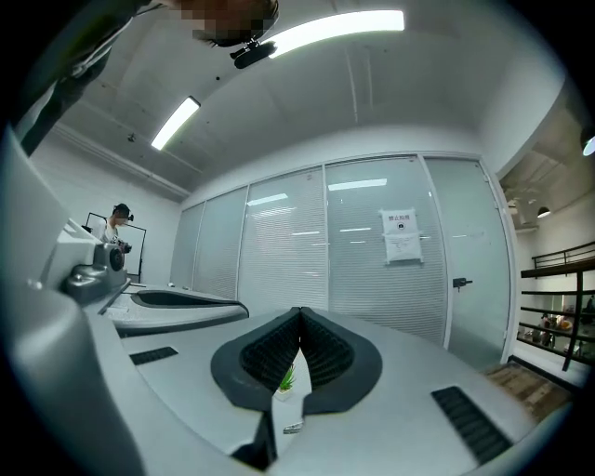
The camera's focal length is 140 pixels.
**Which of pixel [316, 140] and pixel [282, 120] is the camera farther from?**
pixel [282, 120]

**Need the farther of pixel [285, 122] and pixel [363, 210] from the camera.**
pixel [285, 122]

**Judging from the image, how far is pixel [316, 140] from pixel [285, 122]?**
0.92 m

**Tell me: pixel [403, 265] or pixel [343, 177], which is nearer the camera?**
pixel [403, 265]

